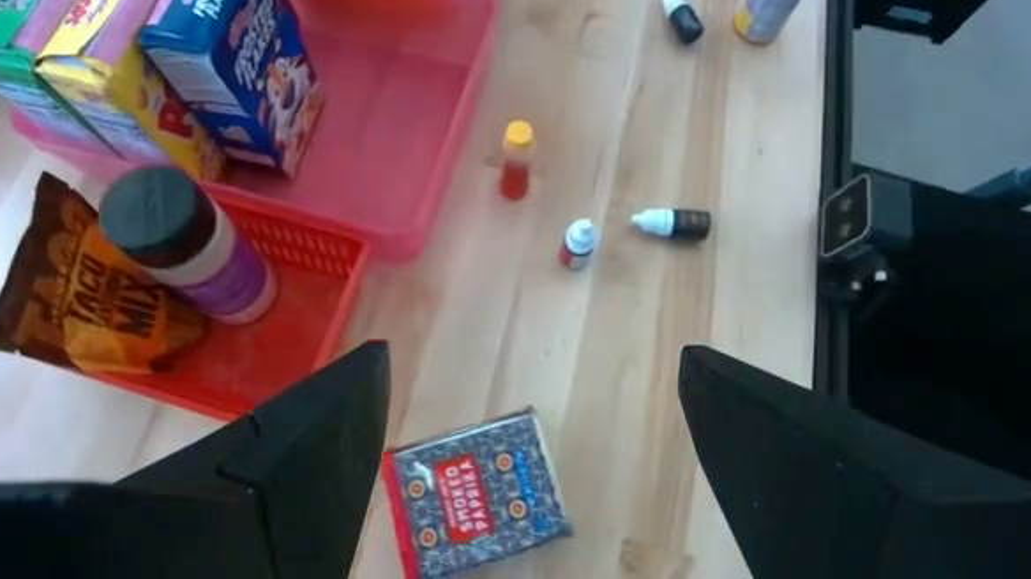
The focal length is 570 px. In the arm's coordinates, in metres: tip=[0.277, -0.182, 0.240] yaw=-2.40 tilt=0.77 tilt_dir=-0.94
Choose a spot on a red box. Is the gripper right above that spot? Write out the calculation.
Red box: pixel (481, 491)
Going straight down, the gripper lands at: (468, 461)
Offset right in the image ≈ 0.007 m
Offset up in the image ≈ -0.015 m
Image right, in the arm's axes = (cos(yaw), sin(yaw)) = (cos(-2.40), sin(-2.40)) = (-0.737, -0.675)
Image up, in the arm's axes = (-sin(yaw), cos(yaw)) = (0.675, -0.737)
Move = offset right × image right + offset up × image up = 0.007 × (-0.737, -0.675) + (-0.015) × (0.675, -0.737) = (-0.015, 0.006) m
Target = tip + move = (0.277, -0.182) + (-0.015, 0.006) = (0.262, -0.176) m
Length of the move = √((-0.015)² + 0.006²) = 0.016 m
Lined up (within 0.02 m)? 0.016 < 0.02, so yes
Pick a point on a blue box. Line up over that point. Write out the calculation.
Blue box: pixel (242, 59)
Going straight down, the gripper lands at: (468, 461)
Offset right in the image ≈ -0.127 m
Offset up in the image ≈ 0.199 m
Image right, in the arm's axes = (cos(yaw), sin(yaw)) = (cos(-2.40), sin(-2.40)) = (-0.737, -0.675)
Image up, in the arm's axes = (-sin(yaw), cos(yaw)) = (0.675, -0.737)
Move = offset right × image right + offset up × image up = -0.127 × (-0.737, -0.675) + 0.199 × (0.675, -0.737) = (0.228, -0.061) m
Target = tip + move = (0.277, -0.182) + (0.228, -0.061) = (0.505, -0.243) m
Length of the move = √(0.228² + (-0.061)²) = 0.236 m
Lined up to begin with (within 0.02 m)? 0.236 ≥ 0.02, so no
